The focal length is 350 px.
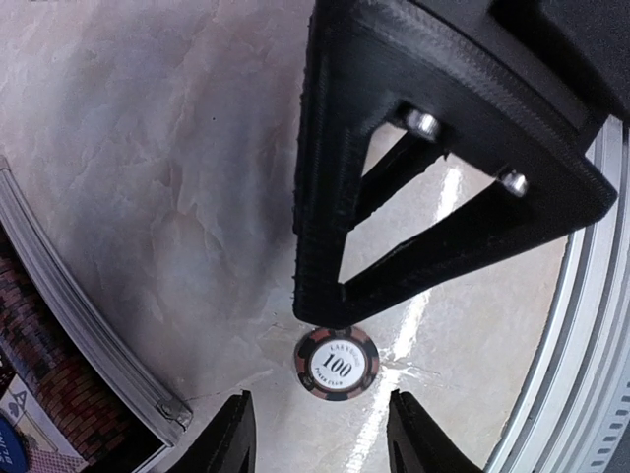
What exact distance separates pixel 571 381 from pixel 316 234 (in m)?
0.209

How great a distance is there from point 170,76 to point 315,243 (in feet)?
0.493

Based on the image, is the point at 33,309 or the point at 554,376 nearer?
the point at 33,309

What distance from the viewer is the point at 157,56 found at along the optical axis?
164 millimetres

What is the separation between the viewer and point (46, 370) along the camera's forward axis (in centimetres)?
11.7

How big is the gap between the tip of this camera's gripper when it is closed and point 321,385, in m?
0.071

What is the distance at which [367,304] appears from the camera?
82 millimetres

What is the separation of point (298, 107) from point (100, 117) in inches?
4.42

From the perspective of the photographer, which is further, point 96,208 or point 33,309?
point 96,208

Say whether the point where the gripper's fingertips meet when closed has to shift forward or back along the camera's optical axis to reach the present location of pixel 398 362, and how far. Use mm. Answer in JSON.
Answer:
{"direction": "forward", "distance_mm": 69}

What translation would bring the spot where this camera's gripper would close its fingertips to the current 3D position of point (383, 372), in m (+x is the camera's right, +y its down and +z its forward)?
(0.032, 0.017, 0.069)

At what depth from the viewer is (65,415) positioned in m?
0.114

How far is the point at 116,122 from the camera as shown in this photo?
0.162 m

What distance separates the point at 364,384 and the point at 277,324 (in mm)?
54

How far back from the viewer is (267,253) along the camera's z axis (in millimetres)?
163

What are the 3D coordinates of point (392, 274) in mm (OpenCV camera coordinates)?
(17, 8, 77)

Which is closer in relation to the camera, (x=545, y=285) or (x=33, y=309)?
(x=33, y=309)

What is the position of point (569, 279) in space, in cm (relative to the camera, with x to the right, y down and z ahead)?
(15.0, 2.5, 16.7)

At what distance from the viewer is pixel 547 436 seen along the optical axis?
16.4 cm

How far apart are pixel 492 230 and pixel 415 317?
4.27 inches

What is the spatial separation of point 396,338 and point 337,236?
113mm

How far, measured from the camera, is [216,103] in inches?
6.46

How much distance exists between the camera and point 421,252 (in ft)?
0.241

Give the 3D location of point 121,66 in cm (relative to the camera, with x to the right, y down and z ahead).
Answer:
(-11.2, -9.9, 16.3)

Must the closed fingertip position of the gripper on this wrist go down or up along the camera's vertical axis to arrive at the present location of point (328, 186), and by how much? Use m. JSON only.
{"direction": "up", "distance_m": 0.059}
